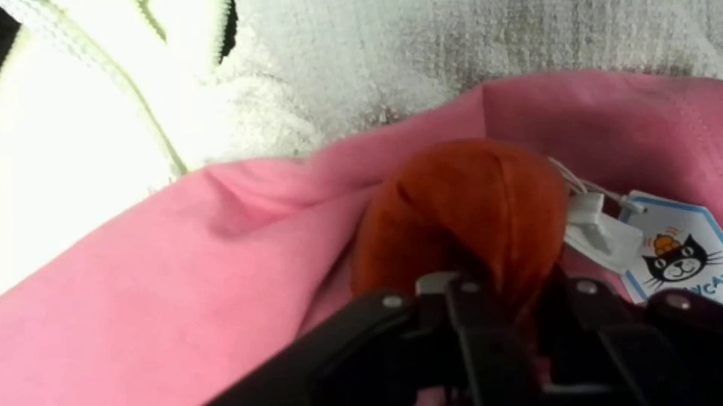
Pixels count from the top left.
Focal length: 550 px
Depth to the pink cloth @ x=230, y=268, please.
Depth: 18.9cm.

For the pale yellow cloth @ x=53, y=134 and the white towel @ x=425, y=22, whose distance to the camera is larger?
The farther one is the pale yellow cloth.

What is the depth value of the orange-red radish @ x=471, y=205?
Around 14.7cm.

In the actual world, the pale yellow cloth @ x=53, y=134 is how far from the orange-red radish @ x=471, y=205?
The distance is about 17.5cm.

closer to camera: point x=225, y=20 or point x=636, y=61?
That's point x=636, y=61.

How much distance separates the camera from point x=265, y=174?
19.6cm from the camera.

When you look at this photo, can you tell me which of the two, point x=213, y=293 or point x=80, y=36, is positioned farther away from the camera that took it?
The farther one is point x=80, y=36.

